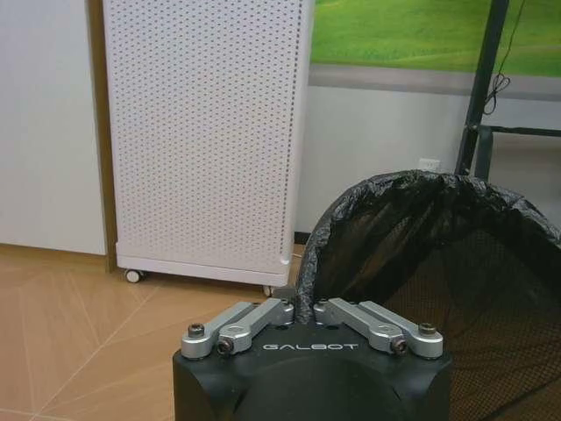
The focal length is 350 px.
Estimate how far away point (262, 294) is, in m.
1.133
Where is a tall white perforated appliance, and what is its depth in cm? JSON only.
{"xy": [206, 132], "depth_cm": 98.7}
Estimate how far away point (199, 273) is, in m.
1.106
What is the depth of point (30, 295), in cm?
103.7
